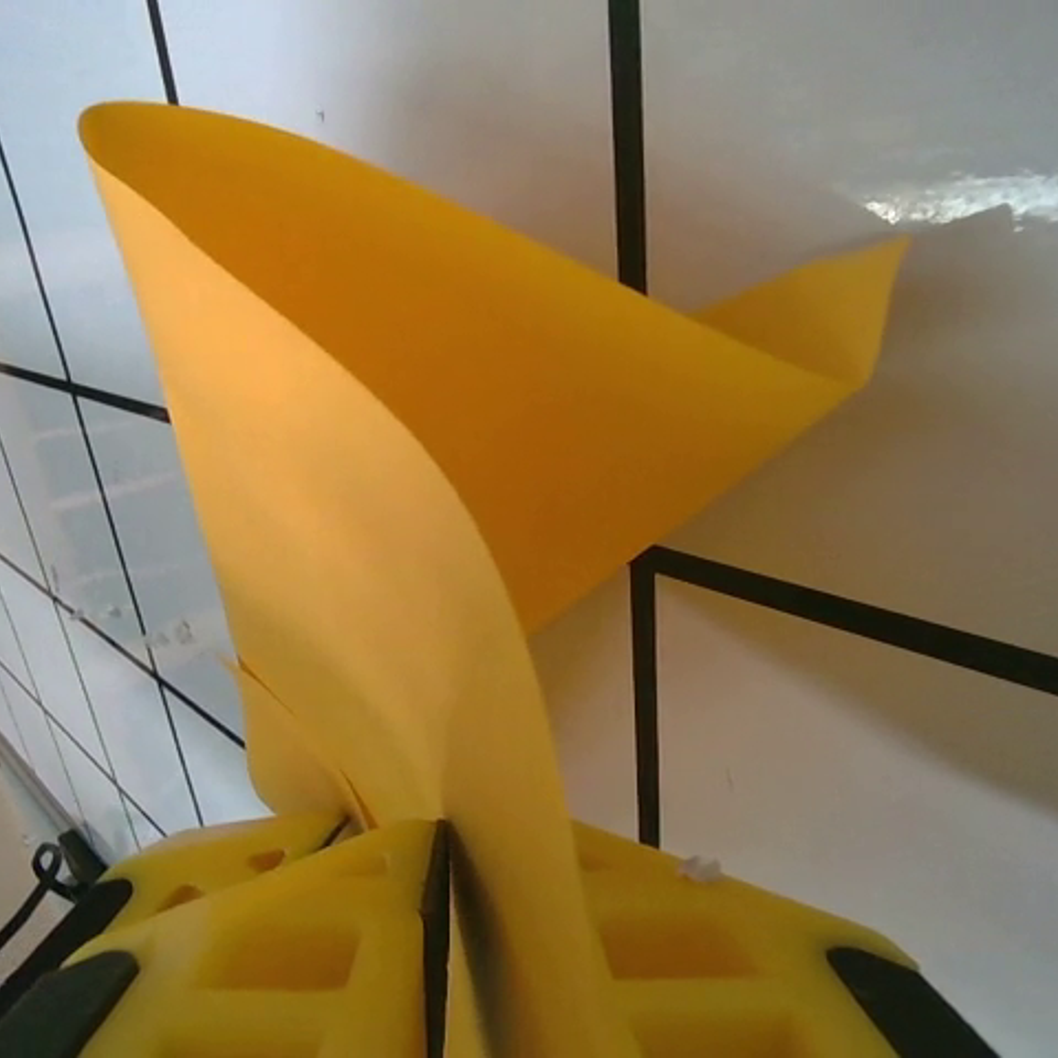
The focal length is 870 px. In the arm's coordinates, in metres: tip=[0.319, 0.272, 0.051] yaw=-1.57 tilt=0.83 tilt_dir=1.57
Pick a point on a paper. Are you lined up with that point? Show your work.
Paper: at (298, 287)
Spot straight below the gripper: (690, 702)
Error right in the picture ~ -0.034 m
Error up in the picture ~ 0.055 m
Picture right, in the arm's axes = (cos(yaw), sin(yaw)) = (cos(-1.57), sin(-1.57)) = (0.001, -1.000)
Picture up, in the arm's axes = (-sin(yaw), cos(yaw)) = (1.000, 0.001)
Move = error right * picture right + error up * picture up = -0.034 * (0.001, -1.000) + 0.055 * (1.000, 0.001) = (0.055, 0.034) m
Goal = tip + move = (0.319, 0.272) + (0.055, 0.034) = (0.374, 0.306) m
Distance to move = sqrt(0.055**2 + 0.034**2) = 0.065 m
Lined up (within 0.02 m)? 0.065 >= 0.02, so no
